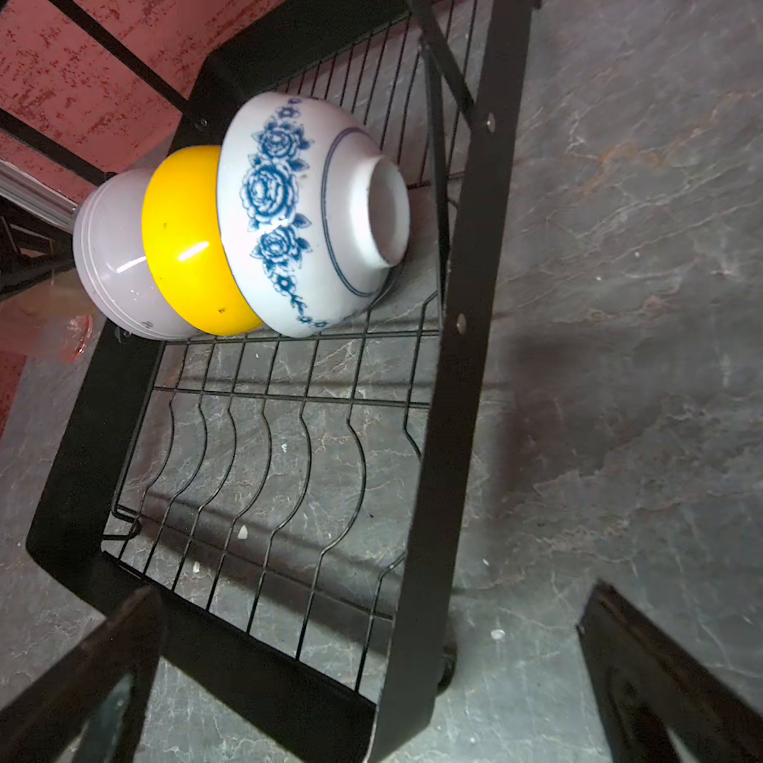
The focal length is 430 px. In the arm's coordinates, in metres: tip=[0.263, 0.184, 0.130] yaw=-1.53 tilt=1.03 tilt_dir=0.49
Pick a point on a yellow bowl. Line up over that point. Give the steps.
Yellow bowl: at (181, 236)
Where the gripper would land: (526, 594)
Error right in the picture ≈ -0.122 m
Error up in the picture ≈ 0.163 m
Picture right, in the arm's axes = (cos(yaw), sin(yaw)) = (cos(-1.53), sin(-1.53)) = (0.041, -0.999)
Picture up, in the arm's axes = (-sin(yaw), cos(yaw)) = (0.999, 0.041)
Move = error right * picture right + error up * picture up = -0.122 * (0.041, -0.999) + 0.163 * (0.999, 0.041) = (0.158, 0.129) m
Goal = tip + move = (0.263, 0.184) + (0.158, 0.129) = (0.421, 0.313) m
Length of the move = sqrt(0.158^2 + 0.129^2) = 0.204 m
Lined up already (within 0.02 m)? 0.204 >= 0.02, so no
